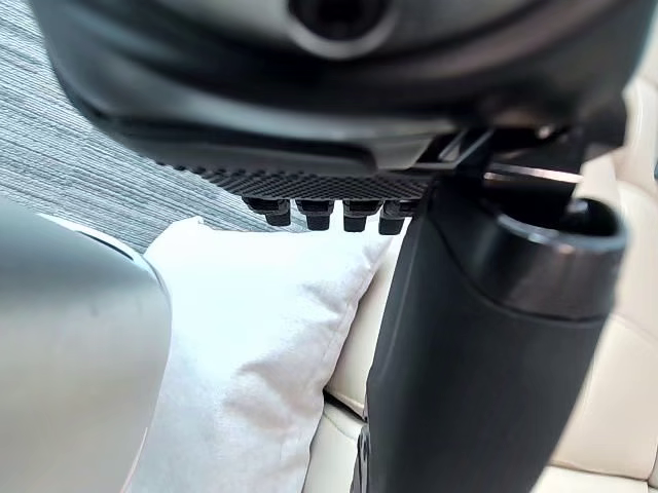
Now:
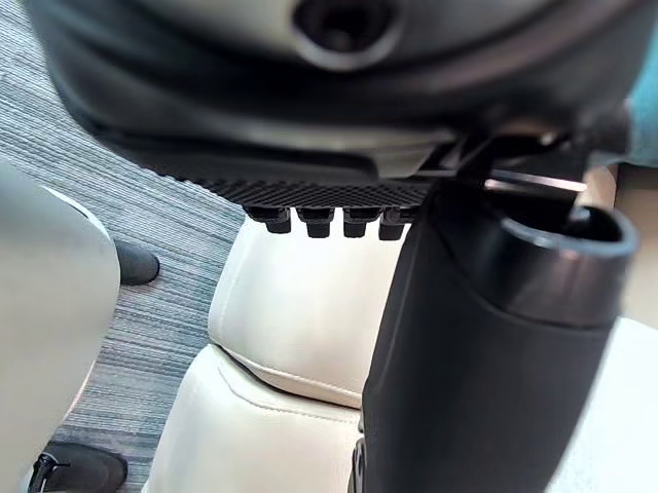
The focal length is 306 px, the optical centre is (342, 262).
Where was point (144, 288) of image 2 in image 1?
hidden
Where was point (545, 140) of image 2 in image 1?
moved
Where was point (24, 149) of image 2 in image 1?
[102, 189]
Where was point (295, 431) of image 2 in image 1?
hidden
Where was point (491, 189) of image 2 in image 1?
moved
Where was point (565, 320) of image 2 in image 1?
on the gripper
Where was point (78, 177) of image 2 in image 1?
[154, 210]
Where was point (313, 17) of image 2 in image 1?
on the gripper
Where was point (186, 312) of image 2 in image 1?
hidden
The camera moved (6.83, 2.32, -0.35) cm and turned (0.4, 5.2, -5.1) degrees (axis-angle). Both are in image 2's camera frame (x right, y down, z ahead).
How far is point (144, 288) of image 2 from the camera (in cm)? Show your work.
In image 1: hidden, so can't triangulate
Estimated depth ≈ 51.5 cm
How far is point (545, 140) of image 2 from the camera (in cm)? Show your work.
In image 1: it moved, so can't triangulate
Estimated depth ≈ 5.5 cm
